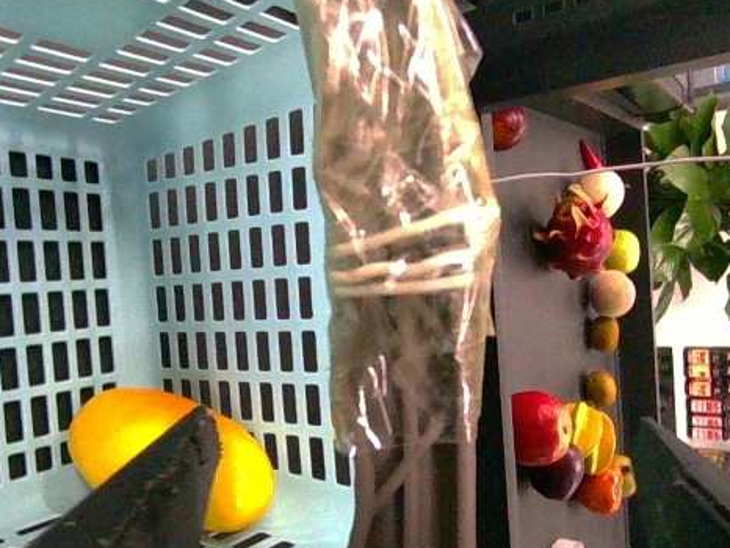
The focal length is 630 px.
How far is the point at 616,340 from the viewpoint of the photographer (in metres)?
1.132

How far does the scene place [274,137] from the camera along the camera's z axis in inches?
12.62

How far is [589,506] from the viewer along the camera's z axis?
1.027 meters

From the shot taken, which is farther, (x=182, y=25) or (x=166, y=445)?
(x=182, y=25)

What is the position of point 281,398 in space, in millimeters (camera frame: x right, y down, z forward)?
(-43, 64, 330)

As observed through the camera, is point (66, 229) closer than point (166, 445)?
No

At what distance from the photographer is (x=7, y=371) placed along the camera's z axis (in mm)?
317

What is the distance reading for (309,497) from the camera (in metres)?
0.324

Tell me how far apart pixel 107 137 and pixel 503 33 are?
36.1 centimetres

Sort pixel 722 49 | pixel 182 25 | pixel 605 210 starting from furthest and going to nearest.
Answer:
pixel 605 210
pixel 722 49
pixel 182 25

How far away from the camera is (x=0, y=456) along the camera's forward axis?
0.312m

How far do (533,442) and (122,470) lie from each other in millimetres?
788

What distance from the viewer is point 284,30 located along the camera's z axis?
0.287 metres

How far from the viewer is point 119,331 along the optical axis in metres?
0.367

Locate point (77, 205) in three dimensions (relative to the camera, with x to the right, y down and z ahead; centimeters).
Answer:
(-16.1, -3.9, 35.4)

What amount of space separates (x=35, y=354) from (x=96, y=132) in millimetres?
130

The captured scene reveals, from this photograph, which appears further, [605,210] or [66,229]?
[605,210]

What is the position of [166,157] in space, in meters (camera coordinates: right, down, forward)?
(-0.111, -0.067, 0.359)

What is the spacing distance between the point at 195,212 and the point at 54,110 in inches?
3.48

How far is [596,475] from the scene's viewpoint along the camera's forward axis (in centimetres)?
102.2

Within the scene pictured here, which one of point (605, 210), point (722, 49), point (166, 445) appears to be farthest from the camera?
point (605, 210)

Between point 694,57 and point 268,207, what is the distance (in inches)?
15.14

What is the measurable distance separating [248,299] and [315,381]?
58 mm
